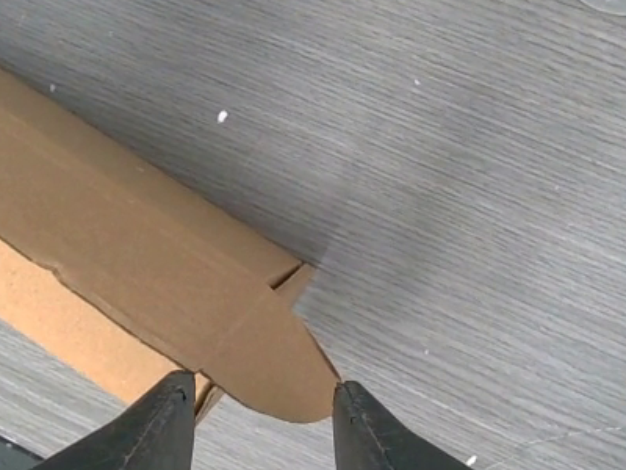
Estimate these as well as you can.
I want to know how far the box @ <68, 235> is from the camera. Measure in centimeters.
Approx. 15.4 cm

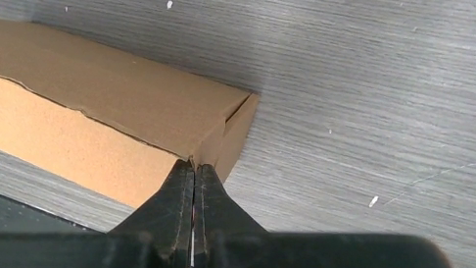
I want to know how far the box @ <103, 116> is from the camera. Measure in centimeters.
Approx. 14.9 cm

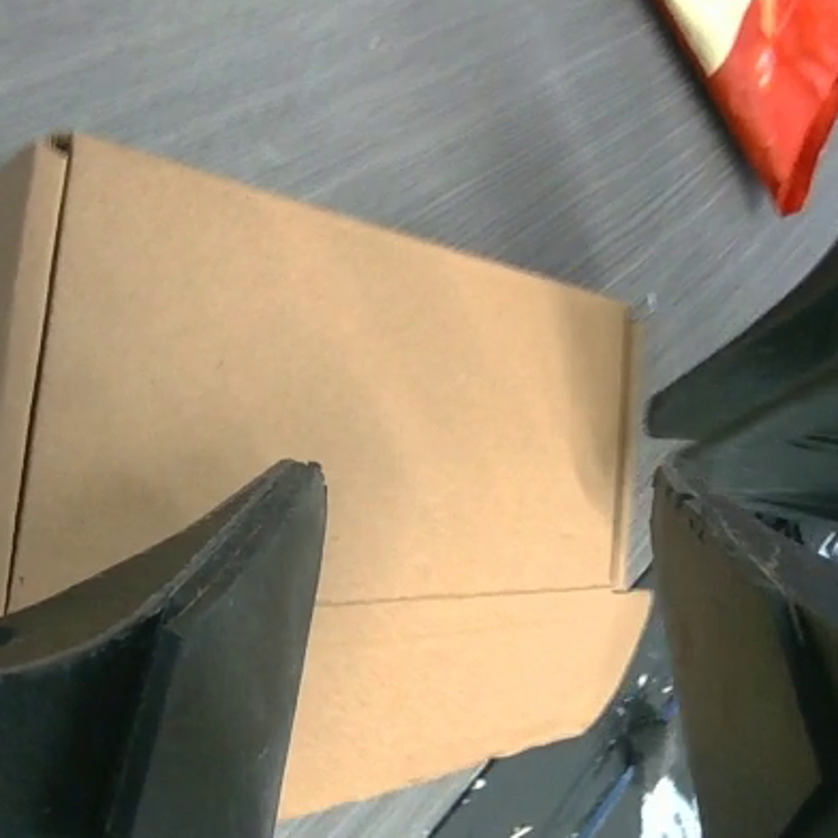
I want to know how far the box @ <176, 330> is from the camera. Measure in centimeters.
Approx. 16.7 cm

